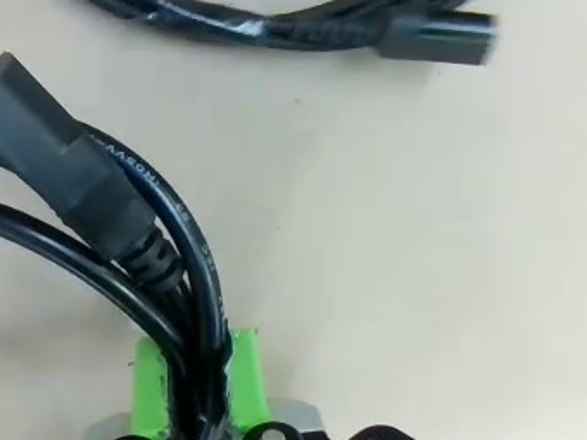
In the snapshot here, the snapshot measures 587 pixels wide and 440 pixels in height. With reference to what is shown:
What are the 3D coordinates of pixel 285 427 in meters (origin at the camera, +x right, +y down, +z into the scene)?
(-0.001, 0.037, 0.109)

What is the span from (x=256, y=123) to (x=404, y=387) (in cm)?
12.3

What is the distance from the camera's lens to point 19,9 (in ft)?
0.546

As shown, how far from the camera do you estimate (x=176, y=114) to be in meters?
0.188

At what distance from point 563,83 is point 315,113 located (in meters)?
0.094

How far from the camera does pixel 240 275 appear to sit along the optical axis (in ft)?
0.697

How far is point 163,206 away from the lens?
132 mm

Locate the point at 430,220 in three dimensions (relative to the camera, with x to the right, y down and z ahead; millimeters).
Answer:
(49, 0, 219)

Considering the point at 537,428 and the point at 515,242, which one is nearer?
the point at 515,242

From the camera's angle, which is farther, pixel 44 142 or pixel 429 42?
pixel 429 42

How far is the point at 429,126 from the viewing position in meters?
0.206

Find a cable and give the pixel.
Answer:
(56, 152)

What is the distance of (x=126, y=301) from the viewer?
0.430 ft

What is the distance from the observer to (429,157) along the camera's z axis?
21.0 cm

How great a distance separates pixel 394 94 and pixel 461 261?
0.227ft

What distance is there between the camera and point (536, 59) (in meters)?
0.205

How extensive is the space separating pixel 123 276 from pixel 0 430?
136 millimetres

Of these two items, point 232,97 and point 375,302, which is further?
point 375,302
